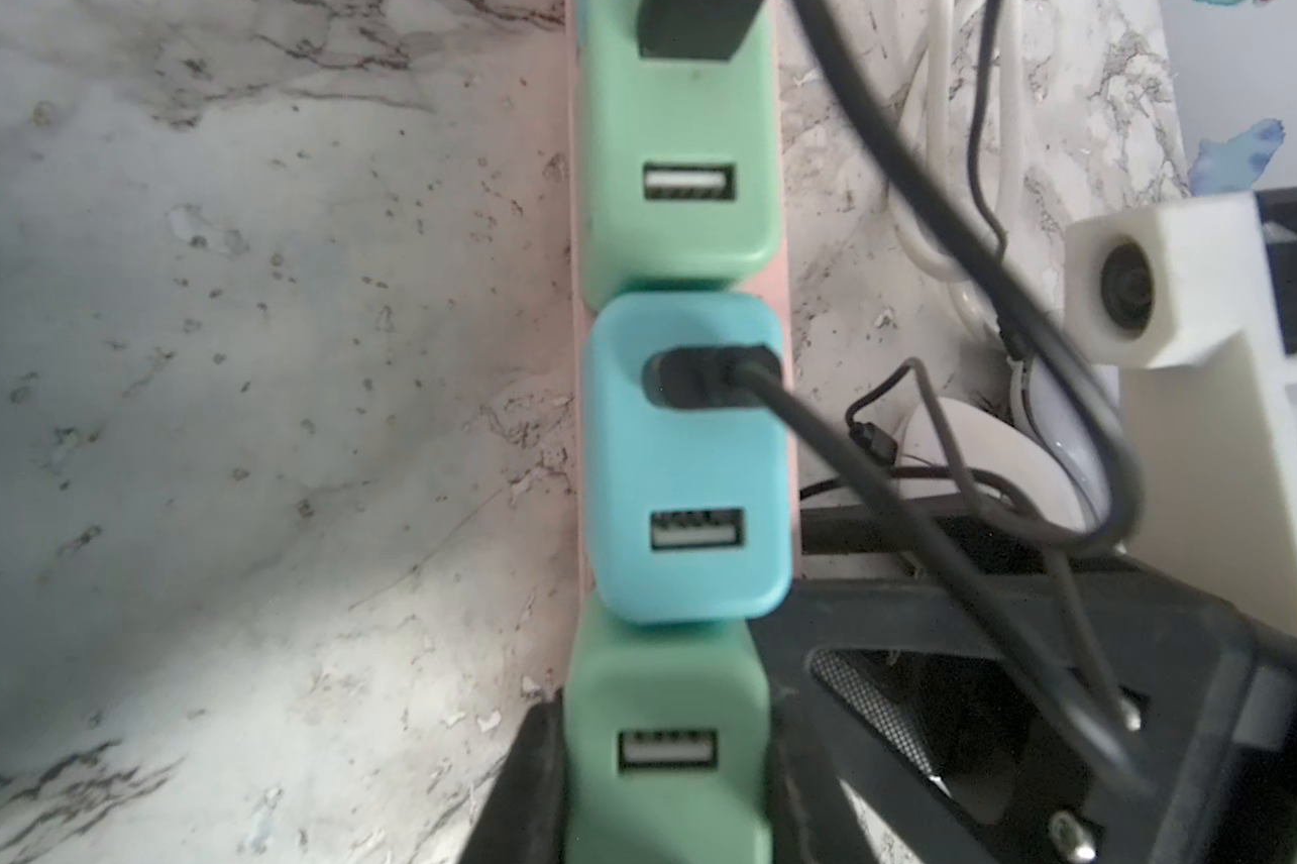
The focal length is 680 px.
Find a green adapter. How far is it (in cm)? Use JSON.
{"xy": [669, 832], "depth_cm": 6.9}
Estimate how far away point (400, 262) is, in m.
0.14
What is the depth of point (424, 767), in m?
0.13
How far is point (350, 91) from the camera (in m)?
0.13
